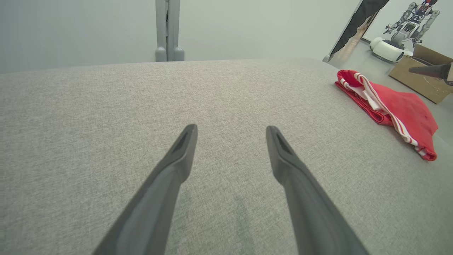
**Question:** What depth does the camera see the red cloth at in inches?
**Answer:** Roughly 12.9 inches.

